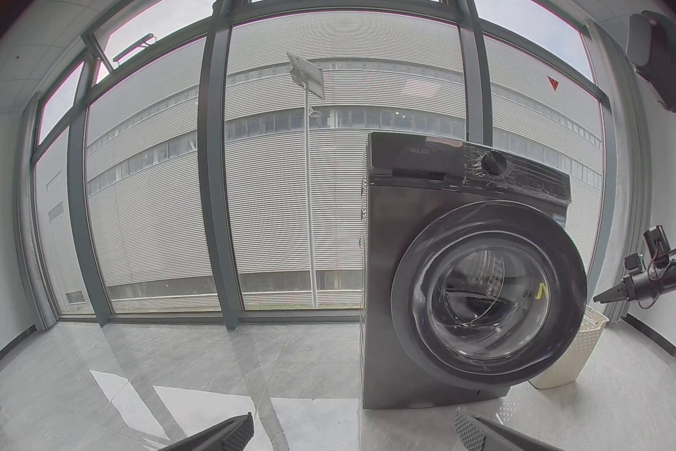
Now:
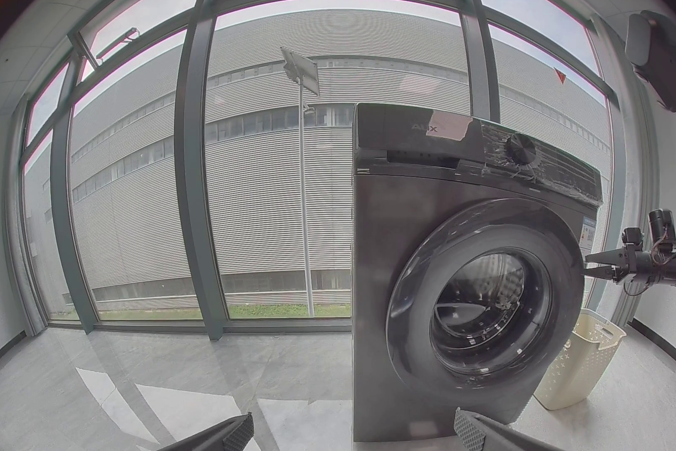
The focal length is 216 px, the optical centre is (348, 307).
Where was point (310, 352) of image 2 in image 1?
[321, 338]
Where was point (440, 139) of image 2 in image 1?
[431, 159]
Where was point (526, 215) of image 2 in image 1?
[500, 213]
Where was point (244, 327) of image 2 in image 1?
[259, 317]
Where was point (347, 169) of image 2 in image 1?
[350, 171]
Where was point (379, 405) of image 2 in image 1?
[385, 371]
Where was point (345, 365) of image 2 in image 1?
[353, 348]
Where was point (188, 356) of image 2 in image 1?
[207, 343]
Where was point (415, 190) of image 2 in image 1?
[412, 197]
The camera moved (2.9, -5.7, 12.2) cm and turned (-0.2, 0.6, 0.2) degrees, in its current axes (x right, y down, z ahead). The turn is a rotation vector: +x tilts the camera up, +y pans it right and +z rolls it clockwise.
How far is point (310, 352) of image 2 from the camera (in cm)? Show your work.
Same point in image 1: (321, 338)
Lens distortion: small
With the camera's turn undone = (321, 338) rotated by (0.2, -0.6, -0.2) degrees = (319, 337)
Shift in y = 337 - 352 = -15 px
Pixels from centre = 337 - 307 = 30 px
Depth = (focal length · move down - pixels from centre · move ahead) / shift = (216 · (-5.7) - 30 · 12.2) / (-15) = (-1231.2 - 366) / (-15) = -1597.2 / (-15) = 106.5 cm
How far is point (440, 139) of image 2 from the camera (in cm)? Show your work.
Same point in image 1: (431, 159)
Lens distortion: too large to triangulate
Estimated depth ≈ 26.5 cm
